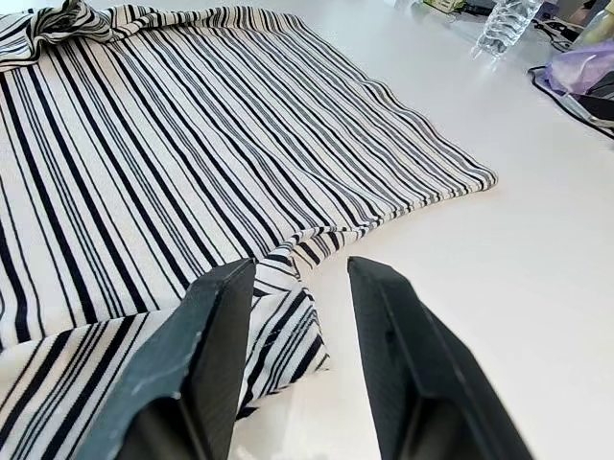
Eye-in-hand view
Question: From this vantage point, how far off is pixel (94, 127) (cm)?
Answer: Somewhere near 19.6 centimeters.

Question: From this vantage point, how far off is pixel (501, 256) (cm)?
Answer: Somewhere near 21.3 centimeters.

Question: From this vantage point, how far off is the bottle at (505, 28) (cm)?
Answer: Somewhere near 52.4 centimeters.

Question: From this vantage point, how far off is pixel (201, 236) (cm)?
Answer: Somewhere near 16.5 centimeters.

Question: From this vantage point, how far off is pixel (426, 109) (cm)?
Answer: Somewhere near 32.8 centimeters.

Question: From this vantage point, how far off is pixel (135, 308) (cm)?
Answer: Somewhere near 13.4 centimeters.

